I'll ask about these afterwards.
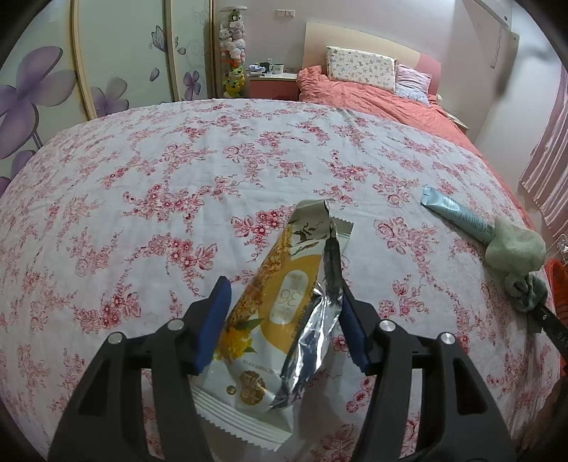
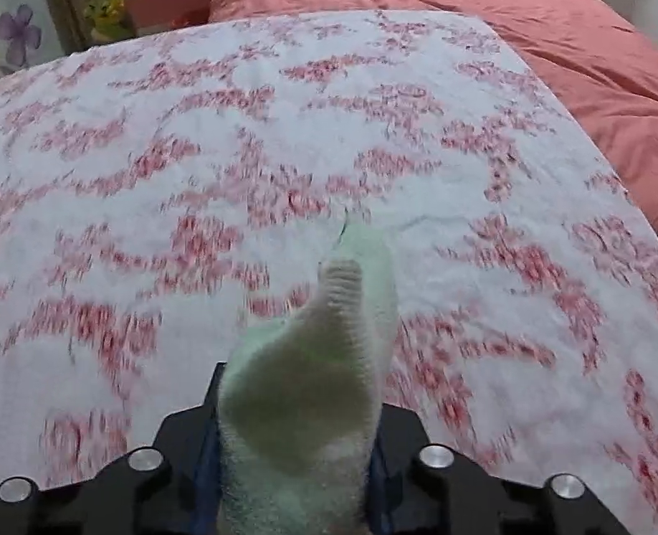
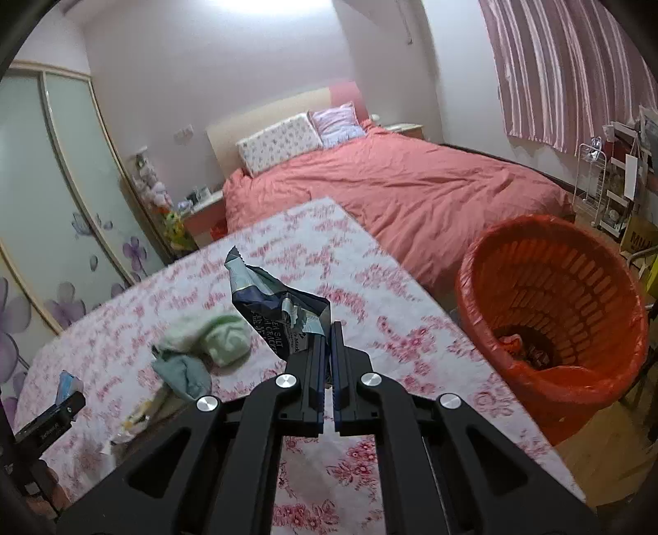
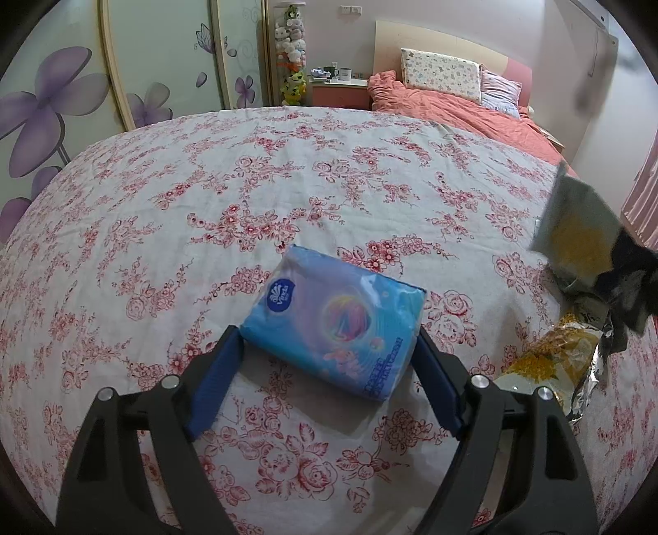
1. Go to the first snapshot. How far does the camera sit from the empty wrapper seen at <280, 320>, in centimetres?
8
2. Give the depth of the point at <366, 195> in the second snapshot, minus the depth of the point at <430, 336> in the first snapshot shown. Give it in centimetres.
7
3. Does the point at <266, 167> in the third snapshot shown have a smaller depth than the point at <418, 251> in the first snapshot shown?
no
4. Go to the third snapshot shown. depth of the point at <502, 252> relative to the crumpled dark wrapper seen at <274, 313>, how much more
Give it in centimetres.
19
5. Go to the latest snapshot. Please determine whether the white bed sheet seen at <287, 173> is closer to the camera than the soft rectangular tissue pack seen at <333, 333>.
no
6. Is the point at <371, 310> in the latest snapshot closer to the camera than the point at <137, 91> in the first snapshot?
yes
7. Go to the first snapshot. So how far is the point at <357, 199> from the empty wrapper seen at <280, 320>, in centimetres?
13
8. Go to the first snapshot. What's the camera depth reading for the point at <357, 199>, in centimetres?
18
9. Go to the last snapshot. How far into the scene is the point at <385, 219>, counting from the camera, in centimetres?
17
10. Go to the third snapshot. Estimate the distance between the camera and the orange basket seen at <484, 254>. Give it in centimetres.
29
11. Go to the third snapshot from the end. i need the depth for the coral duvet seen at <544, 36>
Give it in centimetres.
92
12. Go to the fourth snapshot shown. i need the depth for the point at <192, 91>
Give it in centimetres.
87
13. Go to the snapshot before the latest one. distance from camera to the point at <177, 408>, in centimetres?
19
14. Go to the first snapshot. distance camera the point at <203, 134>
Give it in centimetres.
24
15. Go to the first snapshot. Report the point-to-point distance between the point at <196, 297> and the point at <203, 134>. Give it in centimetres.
20
